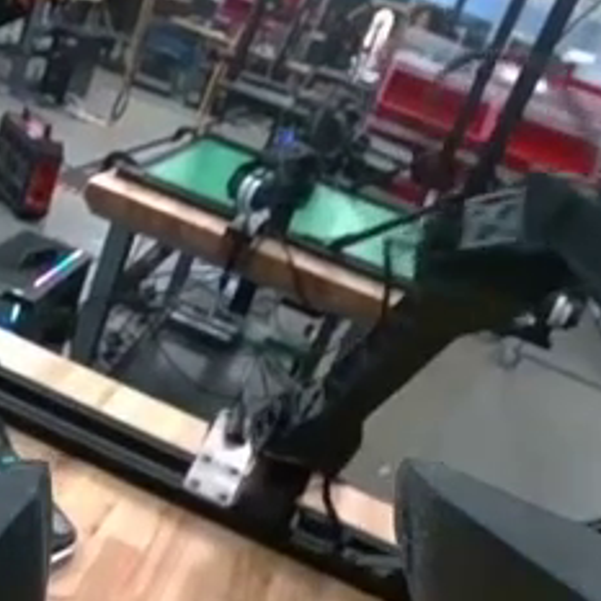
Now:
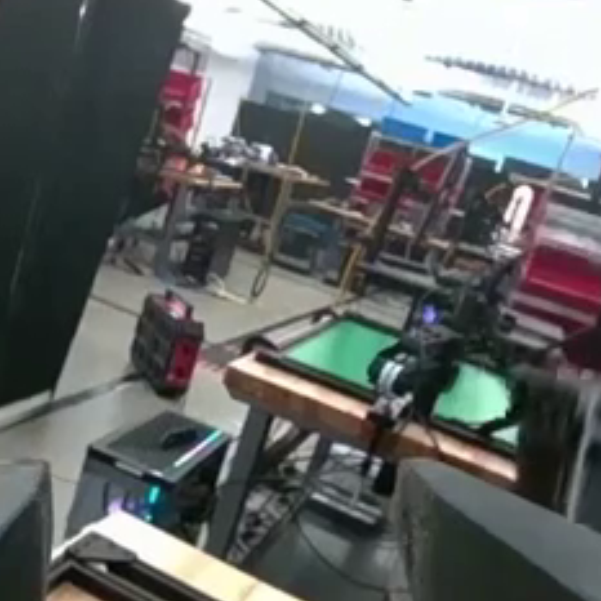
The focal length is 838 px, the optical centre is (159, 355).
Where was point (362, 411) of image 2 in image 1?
[221, 227]
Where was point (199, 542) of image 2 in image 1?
[62, 355]
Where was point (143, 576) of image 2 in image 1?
[4, 381]
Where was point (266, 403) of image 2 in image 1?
[127, 219]
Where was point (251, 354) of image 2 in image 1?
[111, 170]
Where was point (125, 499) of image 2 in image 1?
out of view
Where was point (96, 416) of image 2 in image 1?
out of view
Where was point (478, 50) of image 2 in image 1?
out of view
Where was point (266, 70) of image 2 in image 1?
out of view
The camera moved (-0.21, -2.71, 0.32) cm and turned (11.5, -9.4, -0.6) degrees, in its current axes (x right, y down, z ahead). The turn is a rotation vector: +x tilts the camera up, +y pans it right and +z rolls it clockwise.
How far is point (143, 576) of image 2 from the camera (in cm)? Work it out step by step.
In image 1: (4, 381)
Lens distortion: small
Corrected for the turn = (4, 381) rotated by (-11.5, 9.4, 0.6) degrees = (140, 550)
Parallax in y = 550 - 576 = -26 px
Pixels from centre = 550 - 355 = 195 px
Depth = (focal length * move down - pixels from centre * move ahead) / parallax = (838 * (-2.71) - 195 * 0.32) / (-26) = (-2270.98 - 62.4) / (-26) = -2333.38 / (-26) = 89.7 cm
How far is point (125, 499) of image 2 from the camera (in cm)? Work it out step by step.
In image 1: out of view, so can't triangulate
Estimated depth ~ 197.4 cm
